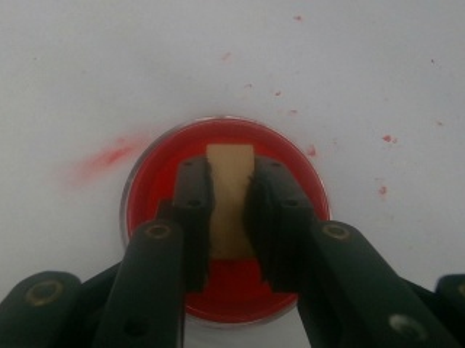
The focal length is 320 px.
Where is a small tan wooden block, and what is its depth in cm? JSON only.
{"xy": [230, 157], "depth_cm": 10.4}
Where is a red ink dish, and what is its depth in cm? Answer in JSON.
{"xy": [236, 300], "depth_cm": 11.1}
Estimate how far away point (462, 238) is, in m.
0.141
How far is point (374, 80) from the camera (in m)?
0.158
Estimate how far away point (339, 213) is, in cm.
13.8
